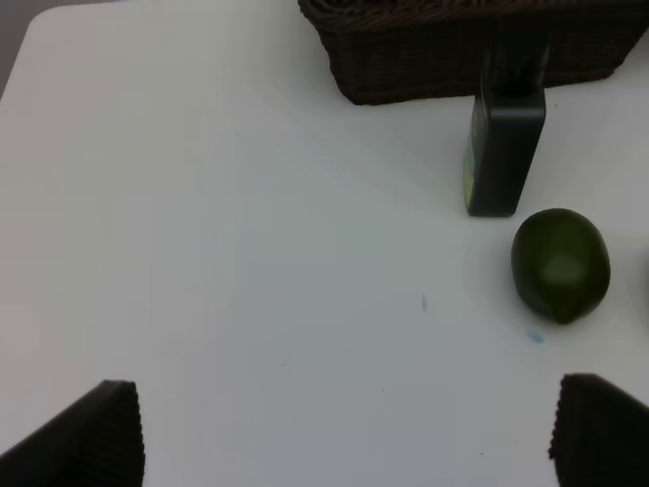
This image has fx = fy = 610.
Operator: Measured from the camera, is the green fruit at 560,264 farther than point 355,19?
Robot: No
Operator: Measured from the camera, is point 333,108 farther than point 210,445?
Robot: Yes
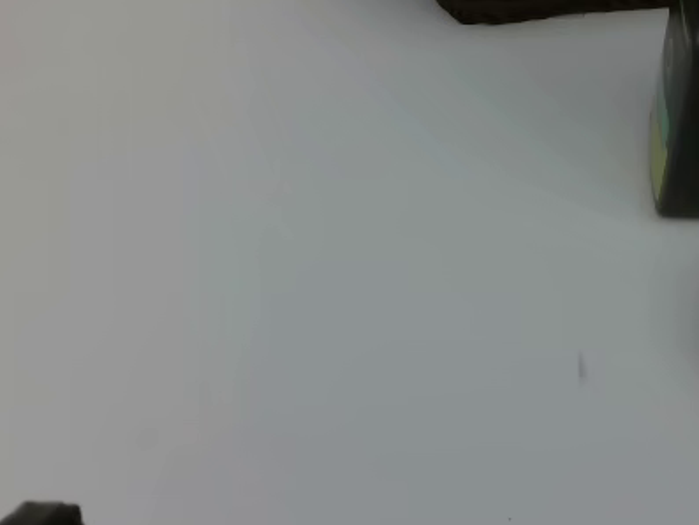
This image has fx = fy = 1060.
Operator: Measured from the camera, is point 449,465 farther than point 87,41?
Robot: No
